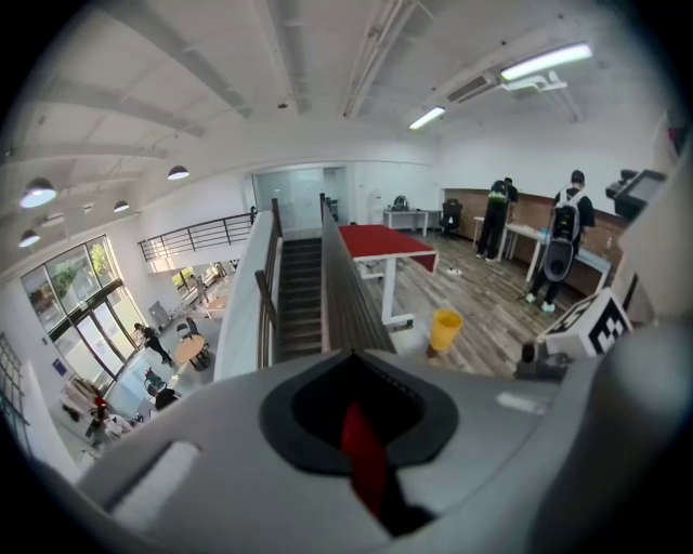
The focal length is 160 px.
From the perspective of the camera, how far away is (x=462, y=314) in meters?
1.31

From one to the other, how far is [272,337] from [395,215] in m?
4.10

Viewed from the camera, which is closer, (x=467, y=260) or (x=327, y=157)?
(x=467, y=260)

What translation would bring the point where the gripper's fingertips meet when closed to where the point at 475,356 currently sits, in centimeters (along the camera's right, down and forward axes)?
(89.8, 54.0, 78.7)

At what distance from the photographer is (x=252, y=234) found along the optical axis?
2537 mm

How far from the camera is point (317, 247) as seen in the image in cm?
396.5

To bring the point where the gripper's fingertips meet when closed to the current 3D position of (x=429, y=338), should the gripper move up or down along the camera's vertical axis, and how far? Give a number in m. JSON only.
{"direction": "down", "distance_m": 0.452}

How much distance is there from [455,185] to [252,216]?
525.6cm

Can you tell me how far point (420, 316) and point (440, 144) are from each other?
5002 millimetres

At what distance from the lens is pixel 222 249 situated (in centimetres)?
371.8

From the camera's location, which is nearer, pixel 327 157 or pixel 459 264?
pixel 459 264

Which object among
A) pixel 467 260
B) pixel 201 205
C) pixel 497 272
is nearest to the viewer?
pixel 497 272

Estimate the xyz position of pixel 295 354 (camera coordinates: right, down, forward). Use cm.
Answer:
(-92.8, 145.8, 264.6)

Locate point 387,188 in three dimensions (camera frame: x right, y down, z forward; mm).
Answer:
(1070, -2261, 4036)

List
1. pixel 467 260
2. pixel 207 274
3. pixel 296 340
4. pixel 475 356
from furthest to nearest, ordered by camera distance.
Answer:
pixel 207 274 → pixel 296 340 → pixel 467 260 → pixel 475 356

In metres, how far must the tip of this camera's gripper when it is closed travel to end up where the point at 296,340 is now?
3.11

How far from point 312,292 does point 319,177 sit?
142.37 inches

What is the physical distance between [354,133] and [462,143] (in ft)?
8.79

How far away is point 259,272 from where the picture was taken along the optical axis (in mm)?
2525

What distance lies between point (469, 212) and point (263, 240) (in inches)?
181.24

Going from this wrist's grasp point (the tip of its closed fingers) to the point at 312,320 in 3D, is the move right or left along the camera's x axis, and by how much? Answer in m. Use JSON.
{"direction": "left", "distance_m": 0.683}

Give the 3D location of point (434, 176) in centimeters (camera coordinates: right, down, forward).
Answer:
(254.7, -279.8, 401.6)

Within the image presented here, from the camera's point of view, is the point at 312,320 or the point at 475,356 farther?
the point at 312,320

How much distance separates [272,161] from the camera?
131.00 inches

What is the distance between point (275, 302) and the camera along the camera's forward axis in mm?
2978

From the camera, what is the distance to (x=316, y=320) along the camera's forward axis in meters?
3.04

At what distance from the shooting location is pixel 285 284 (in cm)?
341.4
